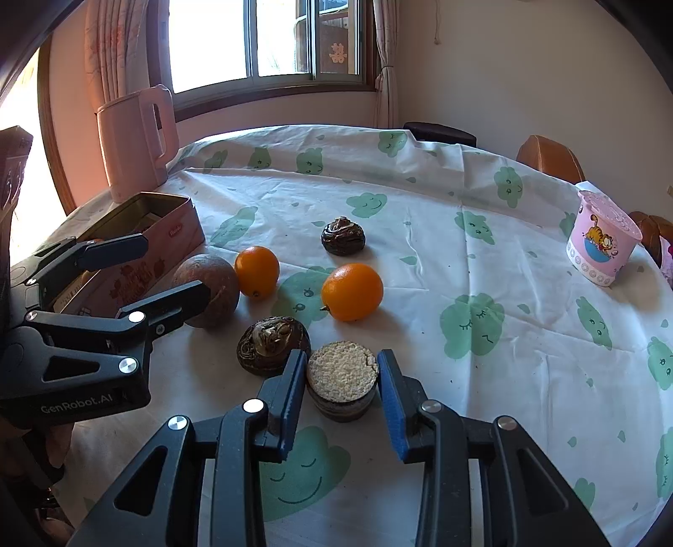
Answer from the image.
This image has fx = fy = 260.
Prompt: Let me know the depth of the point at (305, 397). Answer in centimeters. Just the number.
Response: 13.0

Prompt: Which one is more in the foreground, the point at (290, 223) or the point at (208, 159)?
Response: point at (290, 223)

Prompt: Estimate the distance from the camera to the point at (423, 265). Answer in centimeters. Just the number.
Response: 20.1

Prompt: What's the additional depth of the point at (499, 100) compared with the point at (229, 476)? Answer in centimeters. Just the number.
Response: 135.8

Prompt: From this vantage point, how far off is the point at (308, 380)? Answer in centimeters. Just the number.
Response: 10.9

